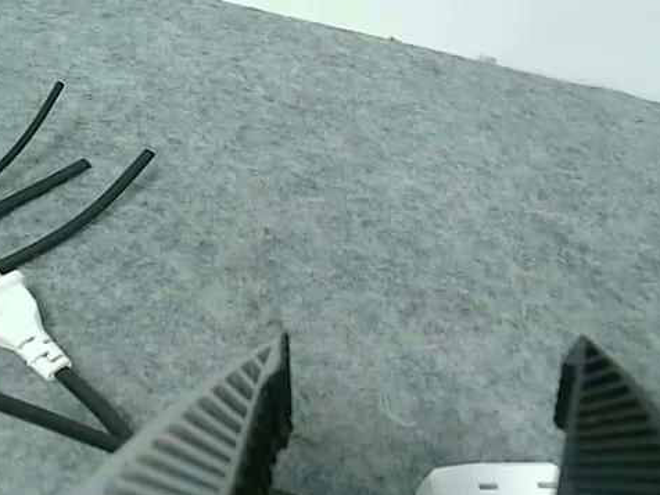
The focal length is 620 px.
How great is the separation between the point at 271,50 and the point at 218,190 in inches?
5.59

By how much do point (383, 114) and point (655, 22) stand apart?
22.4 centimetres

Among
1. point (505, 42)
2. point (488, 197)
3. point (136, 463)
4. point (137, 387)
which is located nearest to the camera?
point (136, 463)

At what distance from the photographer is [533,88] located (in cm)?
44.8

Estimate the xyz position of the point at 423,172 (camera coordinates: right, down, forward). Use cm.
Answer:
(5.2, -4.1, 34.2)

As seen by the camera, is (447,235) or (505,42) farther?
(505,42)

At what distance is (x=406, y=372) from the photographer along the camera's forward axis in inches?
9.64

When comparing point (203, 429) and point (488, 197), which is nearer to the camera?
point (203, 429)

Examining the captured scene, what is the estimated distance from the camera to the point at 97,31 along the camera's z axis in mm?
358

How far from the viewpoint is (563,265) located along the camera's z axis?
0.316 m

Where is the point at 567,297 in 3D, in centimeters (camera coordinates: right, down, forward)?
(11.5, 2.4, 30.0)

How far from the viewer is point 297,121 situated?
0.346 m

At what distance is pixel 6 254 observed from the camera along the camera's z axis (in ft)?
0.774

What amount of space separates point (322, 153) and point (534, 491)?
7.73 inches

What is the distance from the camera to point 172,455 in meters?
0.089

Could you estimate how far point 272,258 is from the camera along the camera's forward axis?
0.269 metres

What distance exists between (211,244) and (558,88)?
0.315 metres

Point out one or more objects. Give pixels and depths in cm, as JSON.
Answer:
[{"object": "loose two-prong plug", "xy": [2, 314], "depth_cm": 20.8}]
